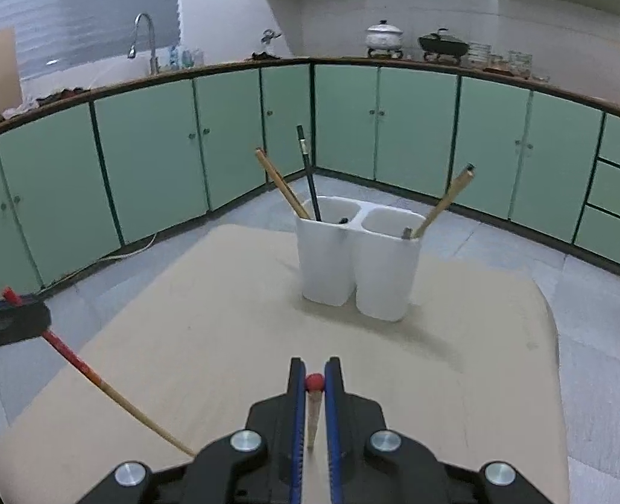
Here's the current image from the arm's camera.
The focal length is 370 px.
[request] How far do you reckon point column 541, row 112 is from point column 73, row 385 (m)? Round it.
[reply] 1.9
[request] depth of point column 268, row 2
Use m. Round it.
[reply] 2.3
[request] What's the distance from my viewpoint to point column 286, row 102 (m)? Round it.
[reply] 2.1
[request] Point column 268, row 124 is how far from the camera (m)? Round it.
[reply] 2.0
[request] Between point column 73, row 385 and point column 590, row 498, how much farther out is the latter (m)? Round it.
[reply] 0.2
